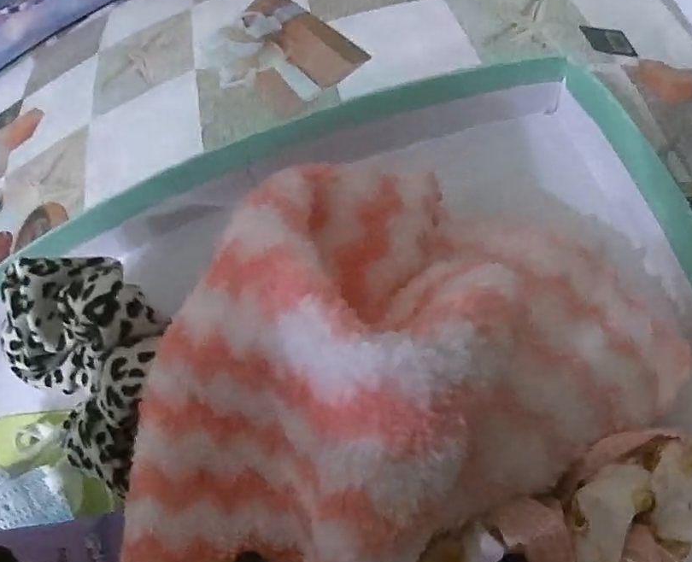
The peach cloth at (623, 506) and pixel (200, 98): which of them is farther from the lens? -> pixel (200, 98)
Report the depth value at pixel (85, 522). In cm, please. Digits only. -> 11.7
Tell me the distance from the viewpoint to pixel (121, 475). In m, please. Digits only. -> 0.126
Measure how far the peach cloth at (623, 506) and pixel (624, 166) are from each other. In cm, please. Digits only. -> 11.4
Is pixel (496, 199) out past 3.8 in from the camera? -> yes
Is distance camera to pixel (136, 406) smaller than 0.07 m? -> no
